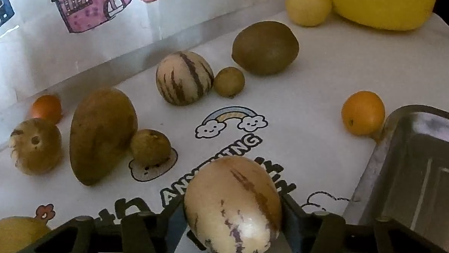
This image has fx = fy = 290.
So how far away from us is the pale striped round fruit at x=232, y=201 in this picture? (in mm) 114 mm
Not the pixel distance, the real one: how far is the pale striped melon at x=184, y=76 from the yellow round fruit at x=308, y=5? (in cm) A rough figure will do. 21 cm
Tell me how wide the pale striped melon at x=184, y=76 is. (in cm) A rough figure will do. 5 cm
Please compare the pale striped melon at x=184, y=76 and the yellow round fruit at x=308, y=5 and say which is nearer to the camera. The pale striped melon
